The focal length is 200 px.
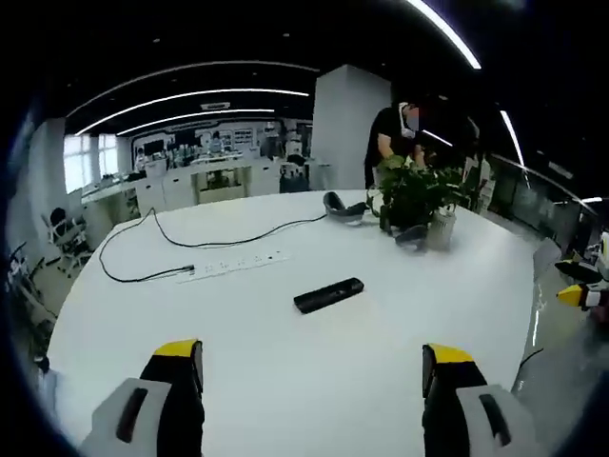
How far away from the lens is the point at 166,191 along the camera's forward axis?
5.883 ft

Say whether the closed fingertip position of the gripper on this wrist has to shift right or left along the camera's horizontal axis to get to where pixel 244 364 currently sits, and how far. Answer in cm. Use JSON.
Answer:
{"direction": "left", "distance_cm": 10.0}

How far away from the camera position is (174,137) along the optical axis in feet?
9.96

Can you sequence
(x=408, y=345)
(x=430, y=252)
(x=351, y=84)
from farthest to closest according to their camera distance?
1. (x=351, y=84)
2. (x=430, y=252)
3. (x=408, y=345)

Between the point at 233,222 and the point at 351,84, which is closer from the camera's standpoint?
the point at 233,222

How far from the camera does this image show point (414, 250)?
1.913 ft

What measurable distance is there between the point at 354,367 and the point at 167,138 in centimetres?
483.3

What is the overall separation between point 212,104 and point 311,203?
4.10 metres

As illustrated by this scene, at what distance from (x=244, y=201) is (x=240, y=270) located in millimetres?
562

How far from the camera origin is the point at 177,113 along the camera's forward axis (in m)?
2.83

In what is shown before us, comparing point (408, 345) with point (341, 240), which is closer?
point (408, 345)

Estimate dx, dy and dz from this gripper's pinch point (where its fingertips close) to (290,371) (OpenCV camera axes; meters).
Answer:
(-0.032, 0.129, 0.119)

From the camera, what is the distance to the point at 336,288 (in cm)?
39.5

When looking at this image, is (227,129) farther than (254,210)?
Yes

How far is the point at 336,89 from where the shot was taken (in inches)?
92.52

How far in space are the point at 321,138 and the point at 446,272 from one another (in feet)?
10.21

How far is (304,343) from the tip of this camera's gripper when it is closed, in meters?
0.20

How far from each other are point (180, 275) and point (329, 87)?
10.813ft

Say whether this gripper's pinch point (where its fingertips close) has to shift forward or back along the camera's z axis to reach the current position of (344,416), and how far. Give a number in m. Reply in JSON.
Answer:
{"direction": "forward", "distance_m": 0.060}

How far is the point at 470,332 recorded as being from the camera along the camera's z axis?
0.29m

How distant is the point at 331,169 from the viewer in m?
2.91

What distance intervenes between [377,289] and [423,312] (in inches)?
4.56

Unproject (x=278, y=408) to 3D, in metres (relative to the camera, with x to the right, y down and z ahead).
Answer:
(-0.046, 0.207, 0.189)

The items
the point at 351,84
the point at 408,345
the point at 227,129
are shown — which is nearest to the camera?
the point at 408,345

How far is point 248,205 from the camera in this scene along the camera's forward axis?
859 millimetres

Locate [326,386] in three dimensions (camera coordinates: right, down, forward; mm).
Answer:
(16, 193, 226)

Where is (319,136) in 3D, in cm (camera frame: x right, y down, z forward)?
(7.1, -179.3, 301.6)
